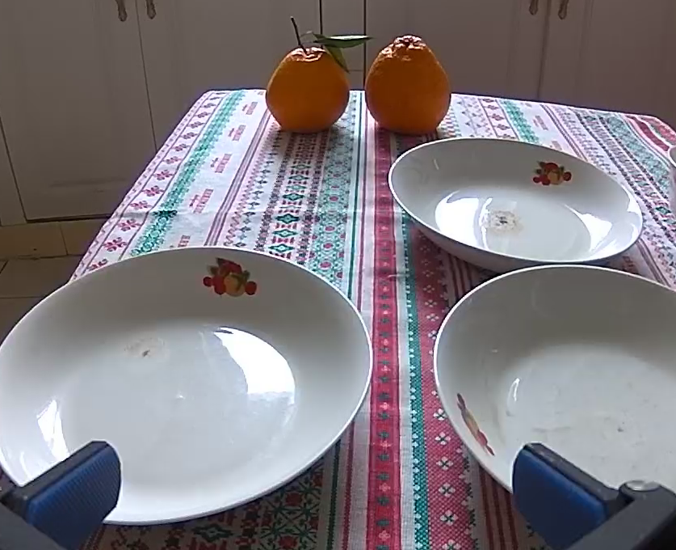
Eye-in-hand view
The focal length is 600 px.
the point at (418, 368) depth (inches):
12.0
the point at (410, 423) to the point at (373, 504) dist (inches):
2.0
more distant of the point at (526, 162) / the point at (410, 423):
point at (526, 162)
the point at (118, 345) distance from viewpoint (inches):
12.0
spatial distance the point at (650, 418) to the point at (118, 345) (inches):
10.9
estimated depth of the point at (289, 234) (inches):
16.2
camera range to the point at (650, 418) (inches):
10.4
